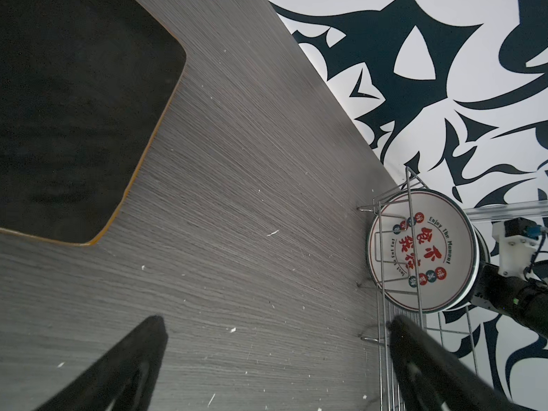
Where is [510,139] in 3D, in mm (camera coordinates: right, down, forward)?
(557, -144, 545)

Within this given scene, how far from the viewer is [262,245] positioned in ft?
0.99

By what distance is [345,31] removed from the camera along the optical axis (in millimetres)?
428

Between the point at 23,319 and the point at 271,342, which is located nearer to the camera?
the point at 23,319

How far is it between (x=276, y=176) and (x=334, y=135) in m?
0.20

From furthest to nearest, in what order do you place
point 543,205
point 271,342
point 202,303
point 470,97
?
point 543,205 > point 470,97 > point 271,342 > point 202,303

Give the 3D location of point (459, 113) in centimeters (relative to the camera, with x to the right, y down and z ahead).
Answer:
(41.6, -19.4, 51.8)

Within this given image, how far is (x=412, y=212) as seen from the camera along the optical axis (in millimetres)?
395

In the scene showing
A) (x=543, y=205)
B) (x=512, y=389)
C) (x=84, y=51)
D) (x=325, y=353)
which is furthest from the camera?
(x=543, y=205)

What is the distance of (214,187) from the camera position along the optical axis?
0.867 ft

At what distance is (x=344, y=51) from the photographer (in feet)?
1.50

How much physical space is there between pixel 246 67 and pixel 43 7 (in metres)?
0.21

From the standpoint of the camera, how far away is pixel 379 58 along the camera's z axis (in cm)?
45.7

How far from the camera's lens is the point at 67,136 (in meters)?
0.17

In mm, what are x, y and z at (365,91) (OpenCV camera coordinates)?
(206, -240, 518)

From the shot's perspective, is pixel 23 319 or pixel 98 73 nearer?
pixel 23 319

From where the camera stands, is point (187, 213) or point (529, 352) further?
point (529, 352)

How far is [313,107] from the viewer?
43.4 centimetres

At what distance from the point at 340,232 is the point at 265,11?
37.8 centimetres

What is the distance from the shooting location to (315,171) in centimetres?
41.3

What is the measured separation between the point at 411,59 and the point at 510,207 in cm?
60.4

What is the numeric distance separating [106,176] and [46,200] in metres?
0.04

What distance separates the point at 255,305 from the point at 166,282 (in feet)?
0.36
